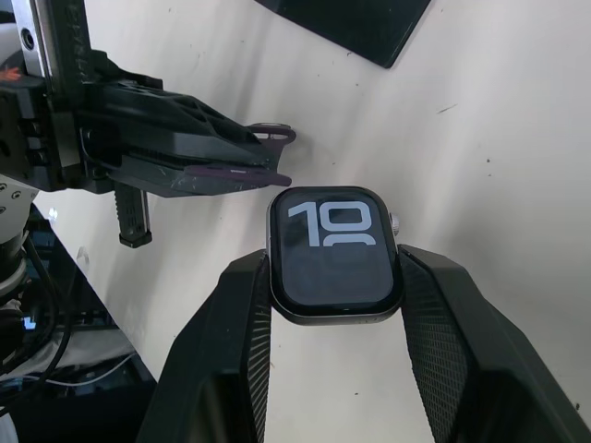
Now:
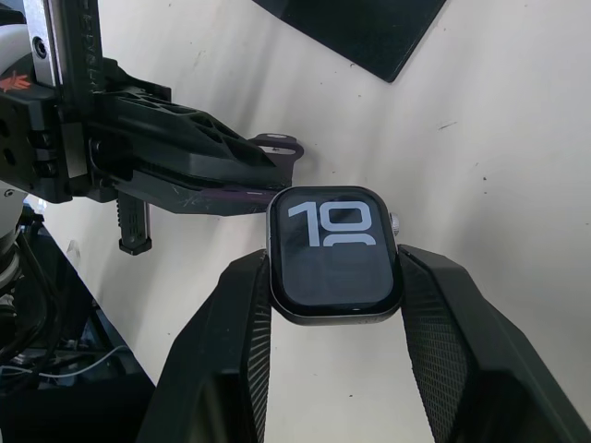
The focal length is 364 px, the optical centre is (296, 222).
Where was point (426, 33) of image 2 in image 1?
[422, 16]
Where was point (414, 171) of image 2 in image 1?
[413, 157]
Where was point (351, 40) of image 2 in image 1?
[346, 28]
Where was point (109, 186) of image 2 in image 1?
[103, 176]
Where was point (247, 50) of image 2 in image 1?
[244, 46]
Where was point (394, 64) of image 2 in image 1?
[391, 49]
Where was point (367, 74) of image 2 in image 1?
[363, 61]
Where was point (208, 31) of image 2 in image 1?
[206, 30]
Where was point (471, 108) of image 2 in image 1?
[470, 89]
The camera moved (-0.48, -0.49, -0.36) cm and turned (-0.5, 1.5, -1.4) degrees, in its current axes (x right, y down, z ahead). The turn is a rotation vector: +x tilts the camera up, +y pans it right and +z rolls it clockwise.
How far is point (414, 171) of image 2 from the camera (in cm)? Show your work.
In image 1: (413, 157)
Lens distortion: small
With the camera's turn undone = (413, 157) rotated by (0.5, -1.5, 1.4) degrees = (404, 157)
Shift in y = 157 - 171 = -14 px
Pixels from centre = 157 - 222 = -65 px
Depth = (focal length · move down - pixels from centre · move ahead) / shift = (364 · (-0.49) - (-65) · (-0.36)) / (-14) = (-178.36 - 23.4) / (-14) = -201.76 / (-14) = 14.4 cm
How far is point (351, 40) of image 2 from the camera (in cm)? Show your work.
In image 1: (346, 28)
Lens distortion: small
With the camera's turn undone = (346, 28) rotated by (0.5, -1.5, 1.4) degrees = (341, 26)
Shift in y = 26 - 40 = -14 px
Pixels from centre = 26 - 222 = -196 px
Depth = (focal length · move down - pixels from centre · move ahead) / shift = (364 · (-0.49) - (-196) · (-0.36)) / (-14) = (-178.36 - 70.56) / (-14) = -248.92 / (-14) = 17.8 cm
